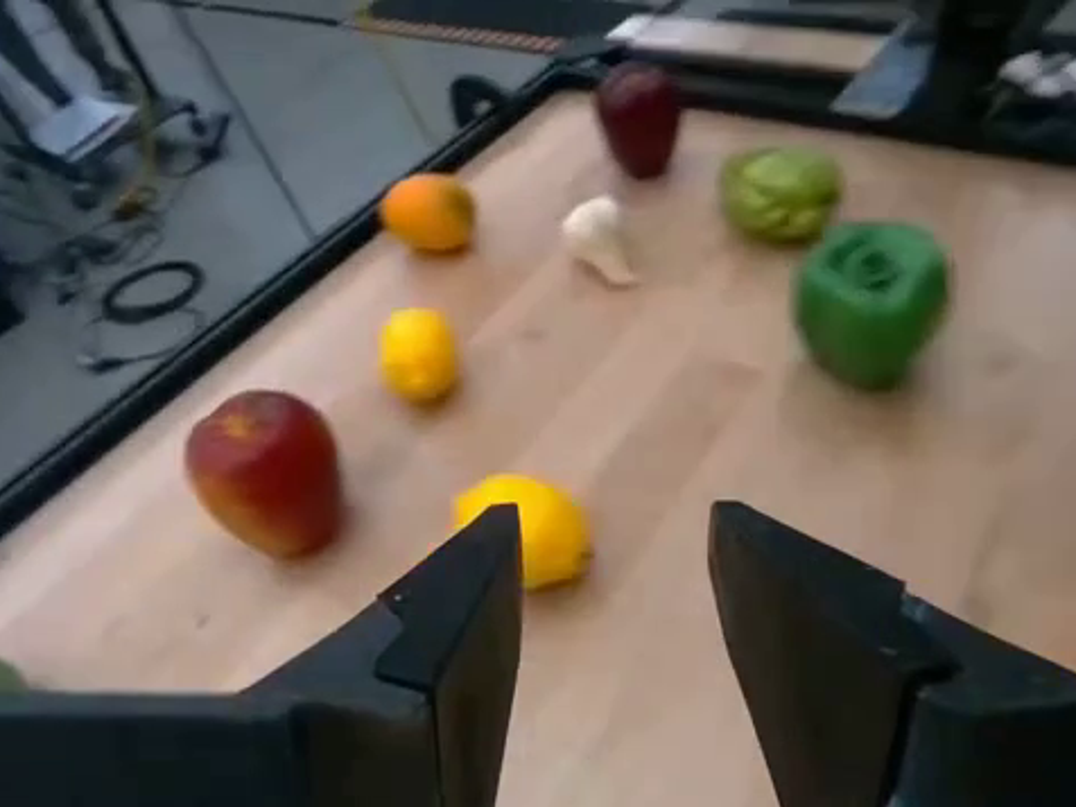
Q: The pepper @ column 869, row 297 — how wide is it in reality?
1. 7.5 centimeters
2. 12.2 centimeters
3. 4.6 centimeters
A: 1
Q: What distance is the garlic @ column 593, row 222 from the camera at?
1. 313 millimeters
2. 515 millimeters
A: 2
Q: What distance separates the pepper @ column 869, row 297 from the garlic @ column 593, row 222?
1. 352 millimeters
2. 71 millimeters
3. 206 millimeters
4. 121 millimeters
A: 3
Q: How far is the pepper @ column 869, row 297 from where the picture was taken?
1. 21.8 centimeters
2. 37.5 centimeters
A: 2
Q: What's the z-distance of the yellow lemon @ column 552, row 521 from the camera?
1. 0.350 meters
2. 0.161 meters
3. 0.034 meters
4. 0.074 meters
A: 1
